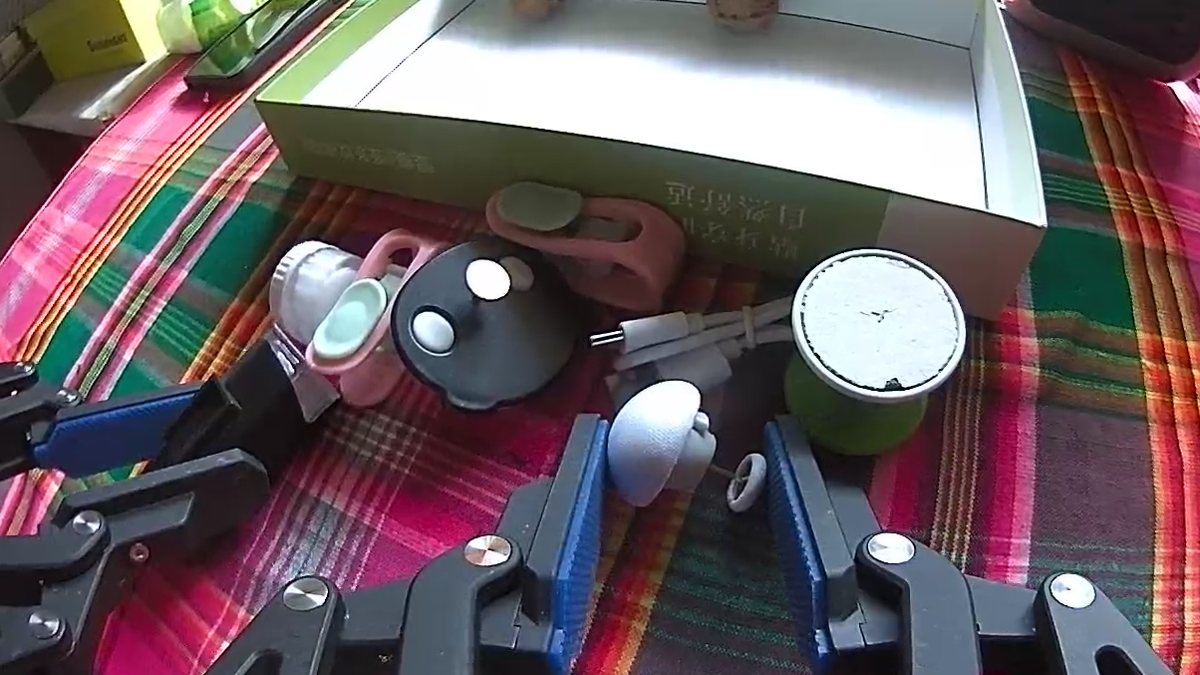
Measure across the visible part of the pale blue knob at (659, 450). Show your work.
True size ≈ 2.0 cm
Edge pixels: (640, 389), (672, 489)
Size in pixels = √((672 − 640)² + (489 − 389)²) = 105 px
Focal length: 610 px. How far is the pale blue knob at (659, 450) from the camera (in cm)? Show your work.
Distance = focal length × true size / size in pixels = 610 × 2.0 / 105 = 11.6 cm
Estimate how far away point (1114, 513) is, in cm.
10.9
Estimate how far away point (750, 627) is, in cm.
10.4
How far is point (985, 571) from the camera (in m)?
0.106
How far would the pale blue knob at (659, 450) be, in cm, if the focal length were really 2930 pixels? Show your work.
Distance = focal length × true size / size in pixels = 2930 × 2.0 / 105 = 55.8 cm
